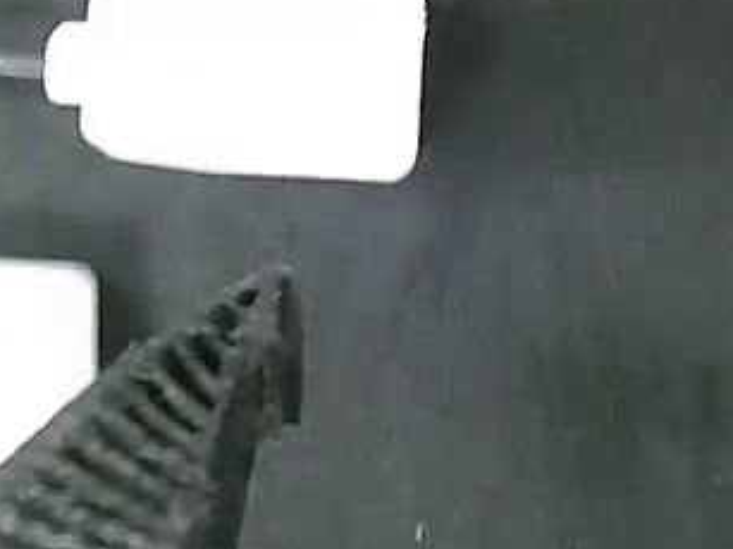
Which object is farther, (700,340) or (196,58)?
(700,340)

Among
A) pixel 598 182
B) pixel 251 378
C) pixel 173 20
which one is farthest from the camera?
pixel 598 182

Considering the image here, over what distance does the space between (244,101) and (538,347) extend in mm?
70

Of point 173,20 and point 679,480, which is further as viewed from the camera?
point 679,480

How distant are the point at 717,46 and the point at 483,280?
0.05 metres

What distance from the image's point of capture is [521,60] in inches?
6.65

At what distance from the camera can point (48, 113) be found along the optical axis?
7.08 inches

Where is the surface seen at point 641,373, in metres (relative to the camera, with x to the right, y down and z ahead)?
(0.045, 0.016, 0.179)

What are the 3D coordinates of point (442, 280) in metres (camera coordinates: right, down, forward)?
(0.013, 0.001, 0.179)

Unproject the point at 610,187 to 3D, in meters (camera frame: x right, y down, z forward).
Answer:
(0.039, -0.014, 0.172)

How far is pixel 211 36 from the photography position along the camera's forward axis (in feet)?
0.45

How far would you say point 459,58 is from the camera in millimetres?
170

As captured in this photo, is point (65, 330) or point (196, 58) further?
point (65, 330)

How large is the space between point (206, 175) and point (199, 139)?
3.9cm

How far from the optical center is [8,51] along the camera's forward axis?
178 mm

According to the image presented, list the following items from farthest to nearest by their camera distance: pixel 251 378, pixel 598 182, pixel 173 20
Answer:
pixel 598 182, pixel 173 20, pixel 251 378

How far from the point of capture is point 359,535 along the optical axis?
191mm

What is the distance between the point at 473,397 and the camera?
183 mm

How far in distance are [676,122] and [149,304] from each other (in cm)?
9.2

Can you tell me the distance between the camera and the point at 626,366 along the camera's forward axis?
179 millimetres

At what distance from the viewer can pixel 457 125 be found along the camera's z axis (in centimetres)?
17.3

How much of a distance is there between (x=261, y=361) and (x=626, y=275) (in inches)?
3.13
